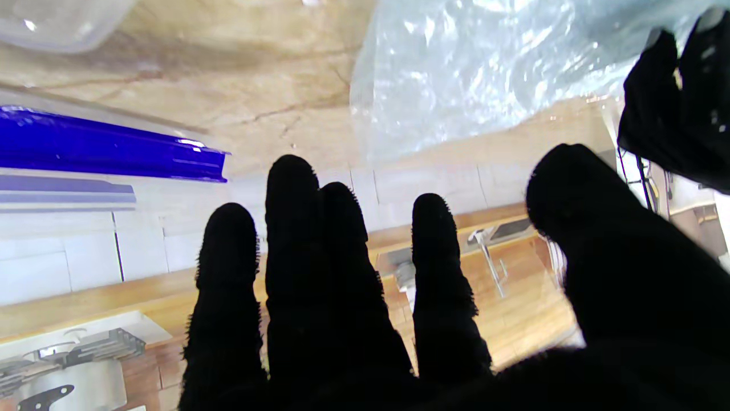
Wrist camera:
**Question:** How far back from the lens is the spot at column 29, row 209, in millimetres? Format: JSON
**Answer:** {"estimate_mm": 357}

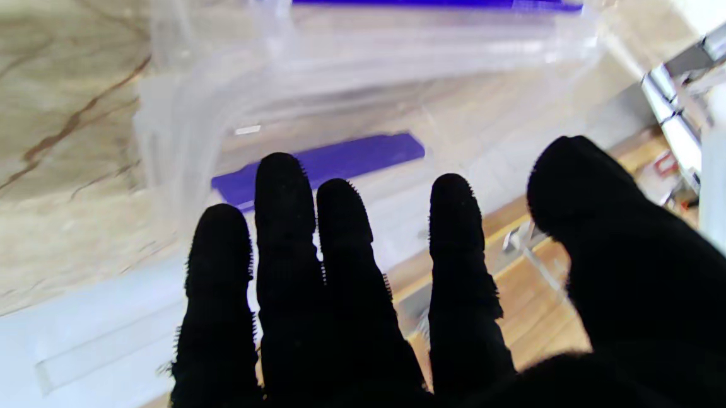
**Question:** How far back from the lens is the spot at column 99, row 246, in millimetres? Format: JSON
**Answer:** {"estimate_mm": 263}

